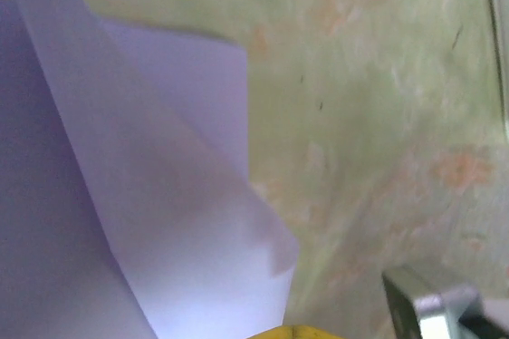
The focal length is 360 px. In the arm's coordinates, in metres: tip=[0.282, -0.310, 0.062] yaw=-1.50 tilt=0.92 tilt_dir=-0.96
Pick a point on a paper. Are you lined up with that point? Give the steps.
Paper: pixel (206, 256)
Spot straight below the gripper: (195, 286)
Offset right in the picture ≈ 0.005 m
Offset up in the picture ≈ 0.011 m
Picture right, in the arm's axes = (cos(yaw), sin(yaw)) = (cos(-1.50), sin(-1.50)) = (0.071, -0.997)
Picture up, in the arm's axes = (-sin(yaw), cos(yaw)) = (0.997, 0.071)
Move = offset right × picture right + offset up × picture up = 0.005 × (0.071, -0.997) + 0.011 × (0.997, 0.071) = (0.011, -0.004) m
New position = tip + move = (0.282, -0.310) + (0.011, -0.004) = (0.293, -0.314) m
Length of the move = √(0.011² + (-0.004)²) = 0.012 m
Lined up (within 0.02 m)? 0.012 < 0.02, so yes
